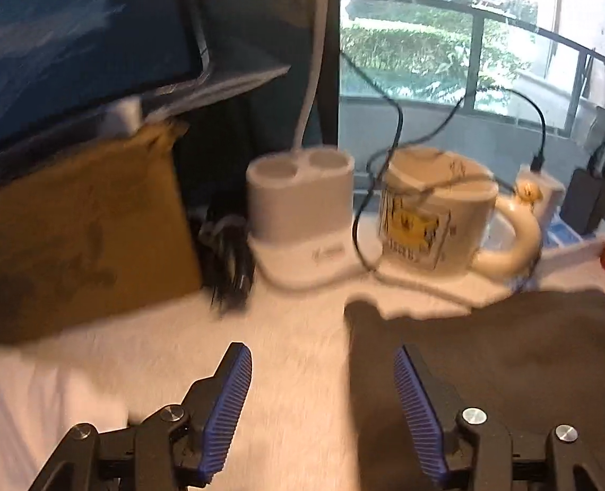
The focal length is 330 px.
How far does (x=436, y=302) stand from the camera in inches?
8.85

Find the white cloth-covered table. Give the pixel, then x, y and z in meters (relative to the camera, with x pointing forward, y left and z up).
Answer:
(273, 395), at (0.172, 0.017, -0.085)

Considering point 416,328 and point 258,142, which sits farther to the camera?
point 258,142

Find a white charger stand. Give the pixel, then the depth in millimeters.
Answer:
(299,203), 240 millimeters

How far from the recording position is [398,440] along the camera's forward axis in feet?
0.447

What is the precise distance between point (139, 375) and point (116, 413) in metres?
0.052

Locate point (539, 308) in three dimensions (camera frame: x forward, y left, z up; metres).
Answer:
(0.194, -0.177, -0.044)

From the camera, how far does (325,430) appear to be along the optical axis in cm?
15.4

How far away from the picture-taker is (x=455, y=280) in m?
0.242

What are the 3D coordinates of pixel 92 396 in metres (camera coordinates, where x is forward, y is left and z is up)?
(0.123, 0.105, -0.071)

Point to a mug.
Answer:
(437, 216)

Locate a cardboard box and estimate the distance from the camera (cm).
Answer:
(61, 236), 15.7 cm

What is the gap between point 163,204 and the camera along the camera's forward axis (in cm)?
17.9

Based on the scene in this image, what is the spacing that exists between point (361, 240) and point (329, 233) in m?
0.027

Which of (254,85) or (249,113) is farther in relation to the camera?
(249,113)

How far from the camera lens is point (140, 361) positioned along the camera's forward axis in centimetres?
18.8

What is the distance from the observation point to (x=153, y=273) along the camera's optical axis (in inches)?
8.07

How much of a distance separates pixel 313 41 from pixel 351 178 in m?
0.110

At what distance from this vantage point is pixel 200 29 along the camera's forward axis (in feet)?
0.552

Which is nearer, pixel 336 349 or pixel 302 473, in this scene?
pixel 302 473

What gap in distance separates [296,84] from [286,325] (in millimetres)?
174

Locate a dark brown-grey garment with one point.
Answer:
[537, 385]
